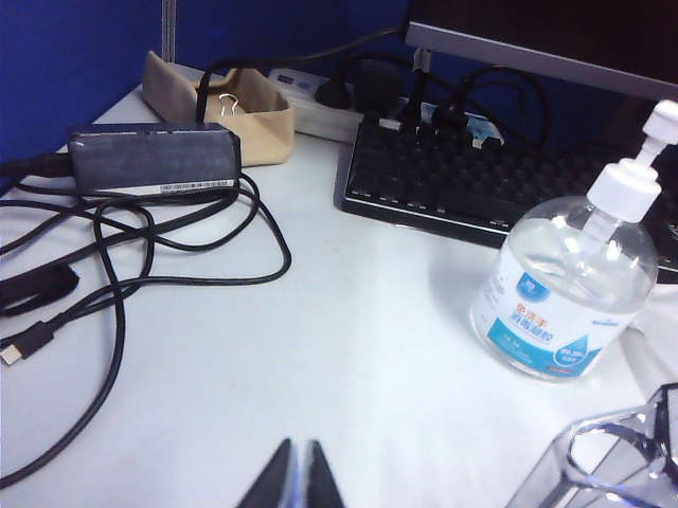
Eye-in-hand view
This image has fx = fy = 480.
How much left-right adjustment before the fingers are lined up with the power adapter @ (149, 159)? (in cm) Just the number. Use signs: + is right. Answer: -13.1
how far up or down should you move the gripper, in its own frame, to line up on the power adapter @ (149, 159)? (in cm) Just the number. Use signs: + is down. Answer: +2.5
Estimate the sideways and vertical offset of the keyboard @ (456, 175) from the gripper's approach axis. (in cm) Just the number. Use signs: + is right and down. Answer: +10.1, +6.3
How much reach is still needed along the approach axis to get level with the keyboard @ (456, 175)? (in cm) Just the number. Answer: 33.9
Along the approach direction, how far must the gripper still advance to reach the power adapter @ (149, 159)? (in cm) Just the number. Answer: 26.0
